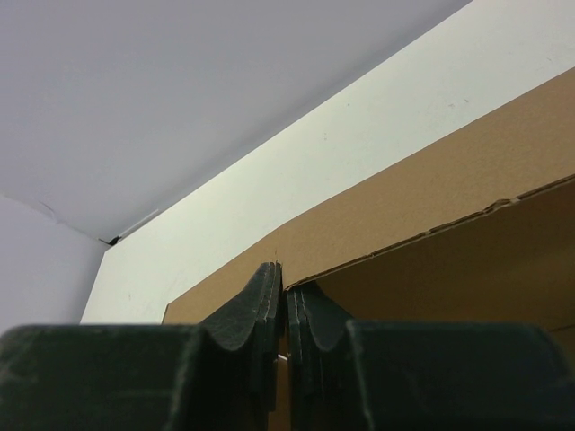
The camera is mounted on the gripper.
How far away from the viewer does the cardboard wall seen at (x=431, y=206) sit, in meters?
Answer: Roughly 0.119 m
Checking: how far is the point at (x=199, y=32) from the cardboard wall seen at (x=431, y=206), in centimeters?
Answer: Roughly 51.8 cm
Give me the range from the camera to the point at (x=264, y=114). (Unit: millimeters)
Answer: Roughly 643 mm
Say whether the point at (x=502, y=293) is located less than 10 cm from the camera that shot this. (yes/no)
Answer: No
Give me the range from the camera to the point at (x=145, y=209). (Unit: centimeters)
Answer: Roughly 84.4 cm
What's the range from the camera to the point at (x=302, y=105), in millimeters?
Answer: Roughly 626 mm
